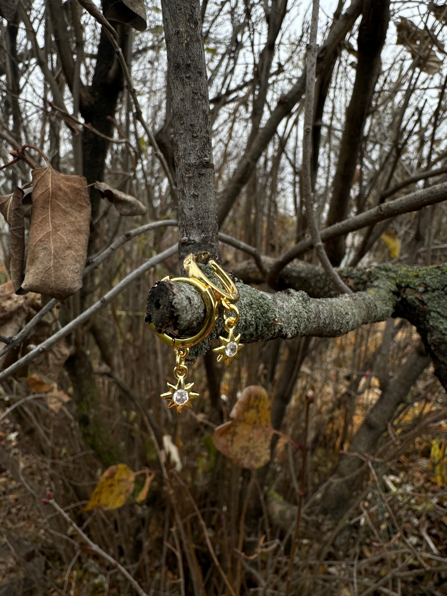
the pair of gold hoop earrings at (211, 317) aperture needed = 20 mm.
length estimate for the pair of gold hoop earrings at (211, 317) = 32 mm.
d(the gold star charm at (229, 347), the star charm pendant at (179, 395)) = 15 mm.
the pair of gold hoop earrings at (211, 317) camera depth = 95 mm.
